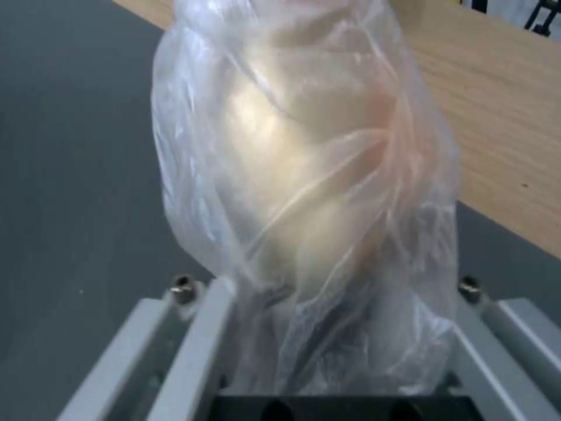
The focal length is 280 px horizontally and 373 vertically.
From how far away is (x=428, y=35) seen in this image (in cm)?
24.4

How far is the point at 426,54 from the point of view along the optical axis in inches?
9.07

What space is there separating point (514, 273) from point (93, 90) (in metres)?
0.229

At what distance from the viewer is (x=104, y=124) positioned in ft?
0.497

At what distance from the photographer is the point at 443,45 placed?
0.239m

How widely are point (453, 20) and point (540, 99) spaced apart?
0.094 m

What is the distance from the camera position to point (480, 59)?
23.5cm

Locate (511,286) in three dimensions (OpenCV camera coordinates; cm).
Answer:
(10.5, 2.5, 13.2)

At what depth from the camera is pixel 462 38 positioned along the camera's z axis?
0.249m

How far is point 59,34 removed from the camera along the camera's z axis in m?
0.182

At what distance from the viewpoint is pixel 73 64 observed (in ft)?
0.556

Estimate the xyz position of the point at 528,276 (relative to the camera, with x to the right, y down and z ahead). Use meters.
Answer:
(0.114, 0.022, 0.134)

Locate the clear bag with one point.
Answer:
(304, 192)
